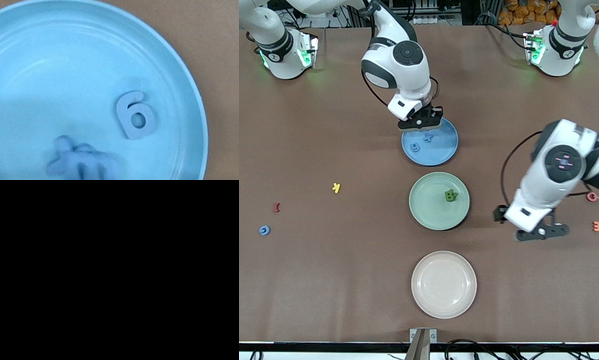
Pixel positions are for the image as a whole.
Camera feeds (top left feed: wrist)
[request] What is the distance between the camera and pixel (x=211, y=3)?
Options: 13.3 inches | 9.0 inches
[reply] 9.0 inches
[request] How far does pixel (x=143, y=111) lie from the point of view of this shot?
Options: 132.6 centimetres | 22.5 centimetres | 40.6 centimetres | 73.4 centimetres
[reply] 22.5 centimetres
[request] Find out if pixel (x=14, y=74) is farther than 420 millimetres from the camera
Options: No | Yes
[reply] No
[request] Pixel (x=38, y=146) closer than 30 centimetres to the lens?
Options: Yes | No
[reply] Yes
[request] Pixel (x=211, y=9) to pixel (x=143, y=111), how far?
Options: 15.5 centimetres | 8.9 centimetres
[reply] 8.9 centimetres
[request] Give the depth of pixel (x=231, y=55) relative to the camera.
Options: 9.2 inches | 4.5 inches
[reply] 9.2 inches
